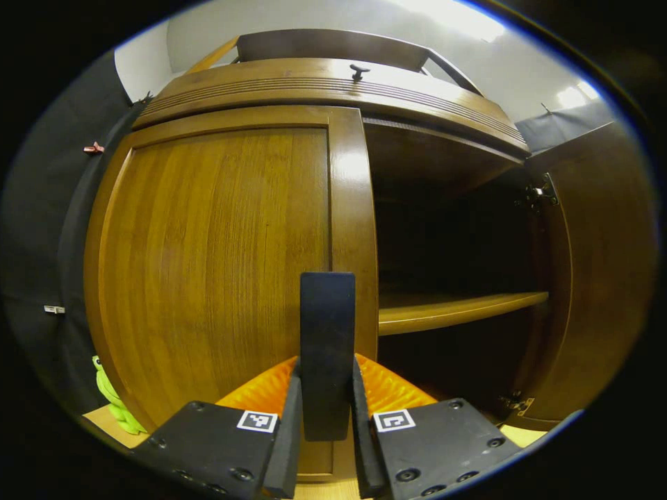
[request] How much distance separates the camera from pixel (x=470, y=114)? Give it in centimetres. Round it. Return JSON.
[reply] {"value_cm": 21}
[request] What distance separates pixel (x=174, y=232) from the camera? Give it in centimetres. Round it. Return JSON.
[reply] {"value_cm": 16}
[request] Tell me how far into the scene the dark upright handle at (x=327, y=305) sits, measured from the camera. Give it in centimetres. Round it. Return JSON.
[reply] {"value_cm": 12}
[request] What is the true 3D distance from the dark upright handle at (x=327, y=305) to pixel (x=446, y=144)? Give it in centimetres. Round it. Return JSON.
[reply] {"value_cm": 27}
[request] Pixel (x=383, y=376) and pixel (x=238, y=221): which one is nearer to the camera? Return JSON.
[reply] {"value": "pixel (x=383, y=376)"}
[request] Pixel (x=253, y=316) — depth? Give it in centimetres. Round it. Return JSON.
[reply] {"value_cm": 16}
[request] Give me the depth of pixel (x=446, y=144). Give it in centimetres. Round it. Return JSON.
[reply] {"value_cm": 23}
